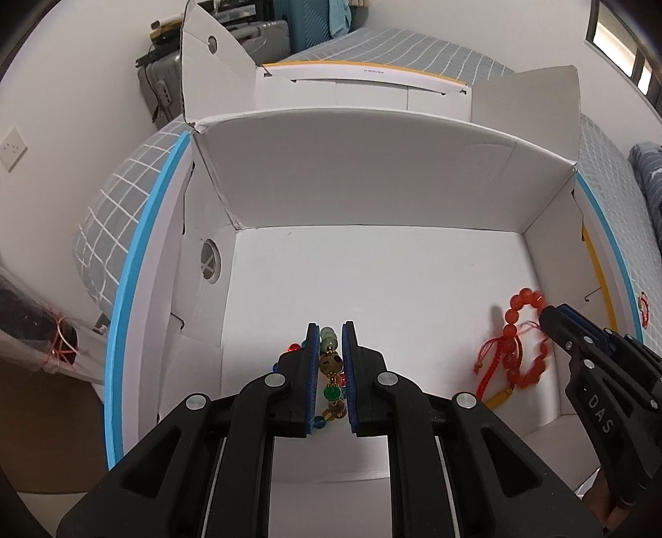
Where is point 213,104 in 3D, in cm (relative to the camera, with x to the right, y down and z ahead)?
(-9.2, -13.3, 15.5)

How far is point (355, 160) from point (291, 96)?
0.23 m

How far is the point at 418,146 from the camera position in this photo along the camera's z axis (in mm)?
155

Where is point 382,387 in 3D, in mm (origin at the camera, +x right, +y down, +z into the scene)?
(16, 35, 71)

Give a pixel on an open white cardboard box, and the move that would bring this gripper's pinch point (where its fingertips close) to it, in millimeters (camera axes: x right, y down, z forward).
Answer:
[372, 195], offset (36, -98, 71)

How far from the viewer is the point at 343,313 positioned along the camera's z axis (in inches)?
7.87

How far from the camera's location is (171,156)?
115 mm

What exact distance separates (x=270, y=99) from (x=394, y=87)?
18.4cm

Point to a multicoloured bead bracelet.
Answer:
(331, 364)

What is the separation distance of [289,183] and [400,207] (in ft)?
0.32

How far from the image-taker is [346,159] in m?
0.17

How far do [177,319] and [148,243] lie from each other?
49 mm

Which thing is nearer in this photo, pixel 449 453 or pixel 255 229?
pixel 449 453

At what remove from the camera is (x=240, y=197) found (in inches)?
7.64

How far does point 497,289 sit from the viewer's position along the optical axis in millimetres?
211

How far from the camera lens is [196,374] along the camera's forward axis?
139 mm

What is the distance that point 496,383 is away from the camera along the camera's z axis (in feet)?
0.56

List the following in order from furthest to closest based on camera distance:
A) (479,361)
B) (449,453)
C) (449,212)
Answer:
(449,212) → (479,361) → (449,453)

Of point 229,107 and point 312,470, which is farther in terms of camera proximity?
point 229,107
